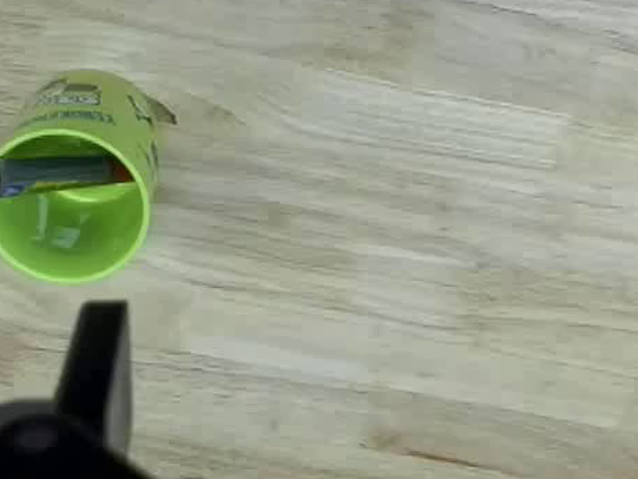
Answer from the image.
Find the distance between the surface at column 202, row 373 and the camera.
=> 25.9 in
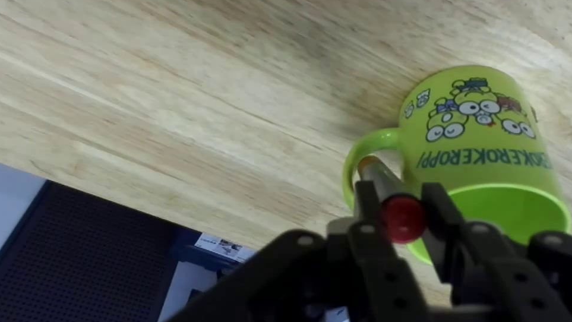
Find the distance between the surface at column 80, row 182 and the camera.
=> 16.0 in
